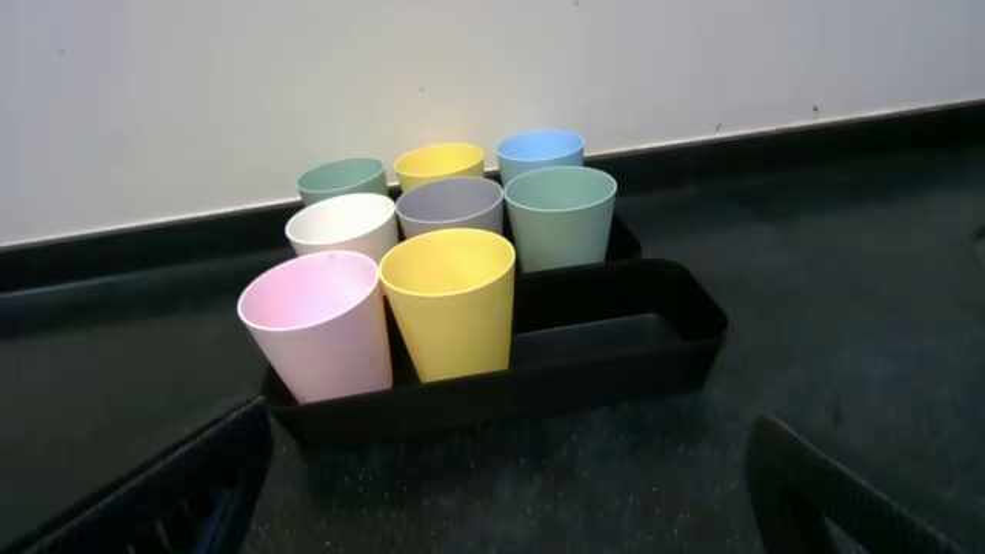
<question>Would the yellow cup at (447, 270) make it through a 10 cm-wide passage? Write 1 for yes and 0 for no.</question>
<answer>1</answer>
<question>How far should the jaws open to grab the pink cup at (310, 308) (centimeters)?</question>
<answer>I'd say 6.7 cm.</answer>
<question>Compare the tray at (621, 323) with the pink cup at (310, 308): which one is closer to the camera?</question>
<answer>The pink cup, by the look of it.</answer>
